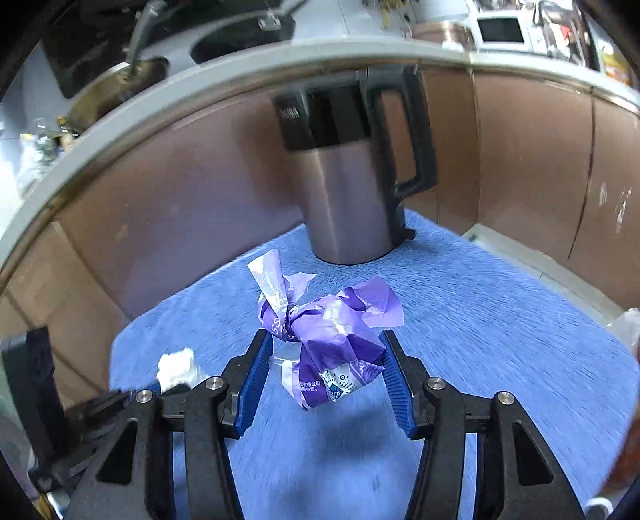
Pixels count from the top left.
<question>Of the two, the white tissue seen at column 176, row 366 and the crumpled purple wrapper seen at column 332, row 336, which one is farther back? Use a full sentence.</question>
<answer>Between the white tissue seen at column 176, row 366 and the crumpled purple wrapper seen at column 332, row 336, the greater distance from the camera belongs to the white tissue.</answer>
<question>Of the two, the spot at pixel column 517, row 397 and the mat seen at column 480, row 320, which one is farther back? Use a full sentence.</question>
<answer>Between the spot at pixel column 517, row 397 and the mat seen at column 480, row 320, the greater distance from the camera belongs to the mat seen at column 480, row 320.</answer>
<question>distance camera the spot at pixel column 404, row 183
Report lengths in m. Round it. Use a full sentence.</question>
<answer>The estimated depth of the spot at pixel column 404, row 183 from the camera is 0.28 m.</answer>
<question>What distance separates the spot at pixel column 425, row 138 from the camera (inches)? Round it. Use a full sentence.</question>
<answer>The range from the camera to the spot at pixel column 425, row 138 is 9 in.</answer>
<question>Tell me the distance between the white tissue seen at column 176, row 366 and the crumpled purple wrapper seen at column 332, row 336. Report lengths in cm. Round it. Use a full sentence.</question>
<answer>The vector from the white tissue seen at column 176, row 366 to the crumpled purple wrapper seen at column 332, row 336 has a length of 16 cm.</answer>
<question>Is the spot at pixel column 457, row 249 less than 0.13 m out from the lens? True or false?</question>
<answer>False.</answer>
